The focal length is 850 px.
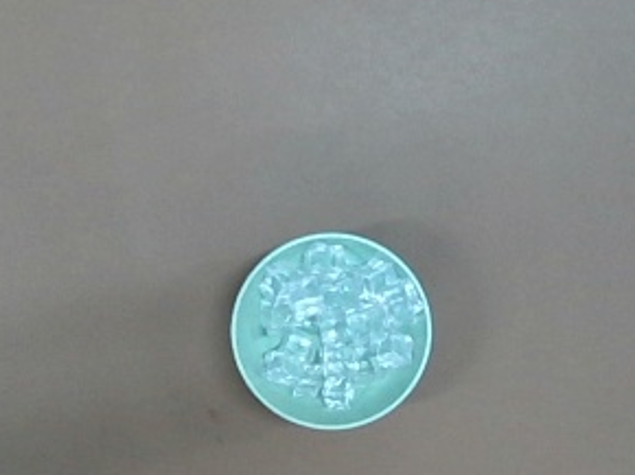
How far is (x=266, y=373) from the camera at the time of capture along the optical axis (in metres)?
0.58

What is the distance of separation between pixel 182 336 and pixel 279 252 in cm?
10.9

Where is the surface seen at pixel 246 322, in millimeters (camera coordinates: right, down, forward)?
(-49, 59, 580)

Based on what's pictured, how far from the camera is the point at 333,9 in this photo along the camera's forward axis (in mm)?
598

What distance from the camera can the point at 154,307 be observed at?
0.62 meters

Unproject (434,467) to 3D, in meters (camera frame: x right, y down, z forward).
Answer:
(0.087, 0.172, 0.630)

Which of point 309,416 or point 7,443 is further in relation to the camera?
point 7,443

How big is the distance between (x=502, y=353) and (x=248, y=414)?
19.2 centimetres

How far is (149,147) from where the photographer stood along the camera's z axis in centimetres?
60.9

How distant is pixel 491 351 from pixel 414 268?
83 millimetres

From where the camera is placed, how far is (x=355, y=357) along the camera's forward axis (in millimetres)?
587

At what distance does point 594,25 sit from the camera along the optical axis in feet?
1.96

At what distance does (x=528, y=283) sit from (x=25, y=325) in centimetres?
37.1

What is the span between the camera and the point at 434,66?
0.60 meters

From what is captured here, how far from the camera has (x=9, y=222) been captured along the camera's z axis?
61.5 centimetres

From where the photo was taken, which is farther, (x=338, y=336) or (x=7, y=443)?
(x=7, y=443)

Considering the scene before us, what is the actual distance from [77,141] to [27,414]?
0.684ft

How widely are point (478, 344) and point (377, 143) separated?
16.4cm

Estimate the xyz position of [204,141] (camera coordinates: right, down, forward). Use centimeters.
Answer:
(-8.1, -6.9, 60.8)

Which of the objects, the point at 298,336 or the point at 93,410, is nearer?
the point at 298,336

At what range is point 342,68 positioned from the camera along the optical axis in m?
0.60
